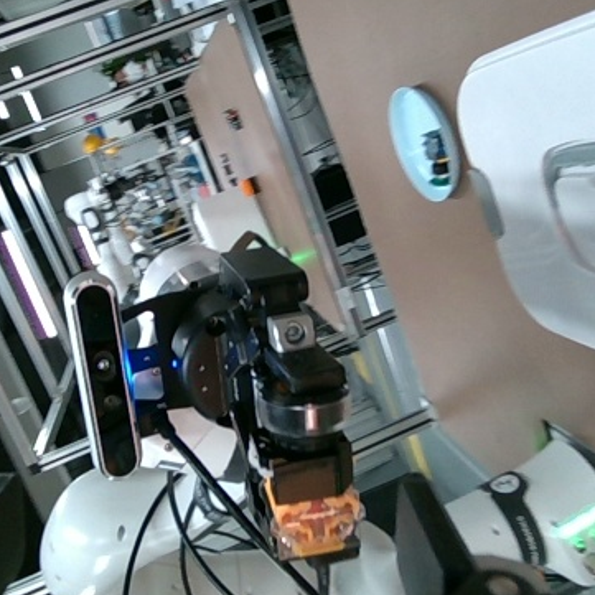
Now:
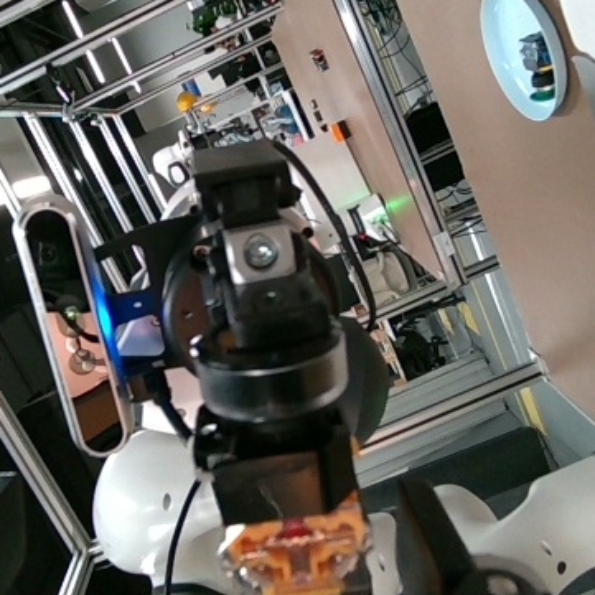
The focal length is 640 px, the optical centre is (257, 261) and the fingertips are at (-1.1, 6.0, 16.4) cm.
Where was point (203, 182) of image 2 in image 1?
[253, 284]
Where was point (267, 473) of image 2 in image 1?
[303, 470]
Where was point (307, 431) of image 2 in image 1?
[330, 444]
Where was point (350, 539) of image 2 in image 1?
[350, 513]
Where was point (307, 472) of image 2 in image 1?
[328, 469]
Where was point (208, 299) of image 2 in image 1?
[237, 358]
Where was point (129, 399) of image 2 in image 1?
[138, 434]
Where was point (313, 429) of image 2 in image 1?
[333, 443]
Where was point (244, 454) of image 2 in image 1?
[291, 458]
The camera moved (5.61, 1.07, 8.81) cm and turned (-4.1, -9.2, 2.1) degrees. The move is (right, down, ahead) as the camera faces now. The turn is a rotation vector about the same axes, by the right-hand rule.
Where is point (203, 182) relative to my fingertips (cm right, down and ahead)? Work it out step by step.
In image 1: (253, 284)
Lens distortion: small
Corrected for the turn = (253, 284) rotated by (4.1, 9.2, -2.1) degrees = (357, 236)
Parallax in x = 357 − 203 = 154 px
Pixels from centre = 357 − 257 = 100 px
Depth = (focal length × move right − pixels from centre × move ahead) ÷ parallax = (640 × 5.61 − 100 × 8.81) ÷ 154 = (3590.4 − 881) ÷ 154 = 2709.4 ÷ 154 = 17.6 cm
Right of the camera = (x − centre x) × depth ÷ focal length = (203 − 257) × 17.6 ÷ 640 = -1.5 cm
Down from the camera = (y − centre y) × depth ÷ focal length = (182 − 261) × 17.6 ÷ 640 = -2.2 cm
Offset = (right, down, depth) − fingertips = (-1.5, -2.2, 17.6) − (-1.1, 6.0, 16.4) = (-0.4, -8.2, 1.2) cm
Between the fingers? no
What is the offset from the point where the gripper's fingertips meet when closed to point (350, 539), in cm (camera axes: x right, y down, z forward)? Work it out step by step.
In image 1: (350, 513)
Lens distortion: small
Corrected for the turn = (350, 513) rotated by (4.1, 9.2, -2.1) degrees = (463, 464)
Parallax in x = 463 − 350 = 113 px
Pixels from centre = 463 − 257 = 206 px
Depth = (focal length × move right − pixels from centre × move ahead) ÷ parallax = (640 × 5.61 − 206 × 8.81) ÷ 113 = (3590.4 − 1814.86) ÷ 113 = 1775.54 ÷ 113 = 15.7 cm
Right of the camera = (x − centre x) × depth ÷ focal length = (350 − 257) × 15.7 ÷ 640 = 2.3 cm
Down from the camera = (y − centre y) × depth ÷ focal length = (539 − 261) × 15.7 ÷ 640 = 6.8 cm
Offset = (right, down, depth) − fingertips = (2.3, 6.8, 15.7) − (-1.1, 6.0, 16.4) = (3.4, 0.8, -0.7) cm
Between the fingers? maybe
